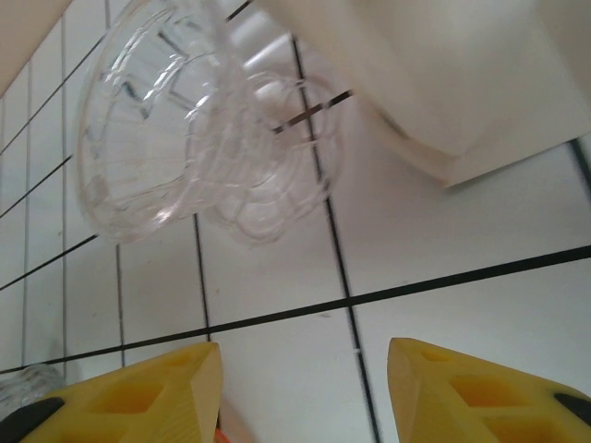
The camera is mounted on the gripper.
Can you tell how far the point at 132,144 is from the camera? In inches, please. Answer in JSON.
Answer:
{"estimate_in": 7.0}
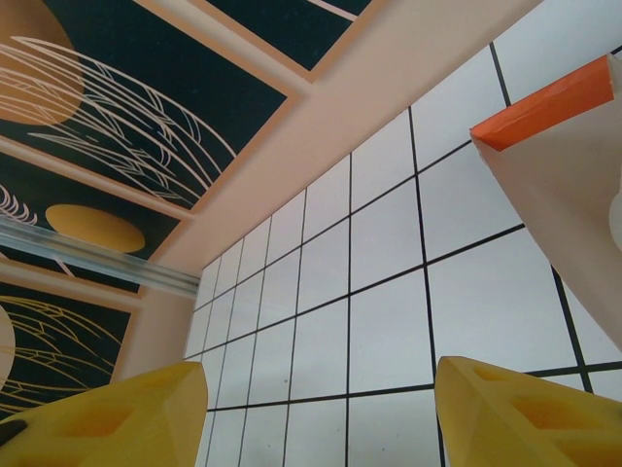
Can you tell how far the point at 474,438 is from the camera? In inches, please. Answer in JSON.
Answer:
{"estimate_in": 2.8}
